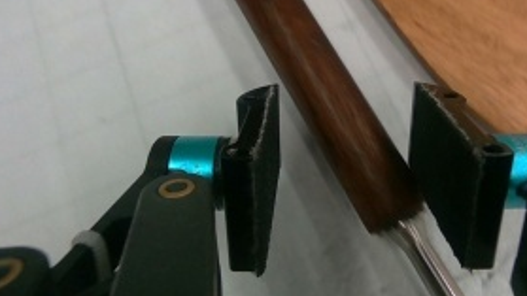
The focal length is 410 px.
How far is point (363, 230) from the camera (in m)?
0.111
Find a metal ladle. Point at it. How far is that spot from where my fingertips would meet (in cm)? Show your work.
Where the fingertips would meet: at (337, 126), depth ~ 11.2 cm
Metal ladle: at (310, 66), depth ~ 10.8 cm
Ahead = object depth - fingertip depth = 10.8 - 11.2 = -0.4 cm
Right of the fingertips ~ -0.7 cm
Down from the fingertips ~ -1.6 cm
Total distance = sqrt(ahead**2 + right**2 + down**2) = sqrt((-0.4)**2 + (-0.7)**2 + (-1.6)**2) = 1.8 cm
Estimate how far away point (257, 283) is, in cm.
10.8
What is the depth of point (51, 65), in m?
0.131
